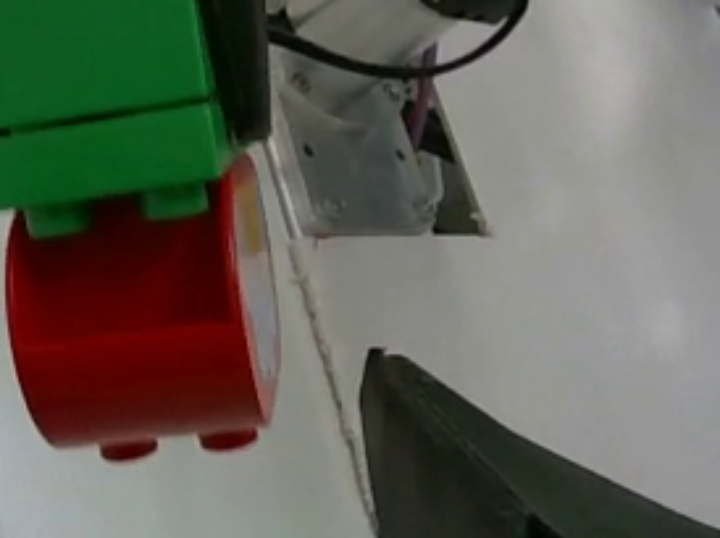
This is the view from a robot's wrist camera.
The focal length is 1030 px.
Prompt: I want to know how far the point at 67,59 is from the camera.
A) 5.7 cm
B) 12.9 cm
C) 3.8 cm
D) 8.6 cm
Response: B) 12.9 cm

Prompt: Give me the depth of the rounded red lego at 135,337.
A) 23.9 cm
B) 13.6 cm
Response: B) 13.6 cm

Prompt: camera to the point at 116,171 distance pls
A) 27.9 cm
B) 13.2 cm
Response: B) 13.2 cm

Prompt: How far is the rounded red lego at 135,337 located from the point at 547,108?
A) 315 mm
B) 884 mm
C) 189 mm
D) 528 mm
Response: D) 528 mm

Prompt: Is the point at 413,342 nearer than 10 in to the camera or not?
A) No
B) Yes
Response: A) No

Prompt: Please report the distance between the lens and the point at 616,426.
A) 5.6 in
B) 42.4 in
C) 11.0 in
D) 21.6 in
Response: D) 21.6 in

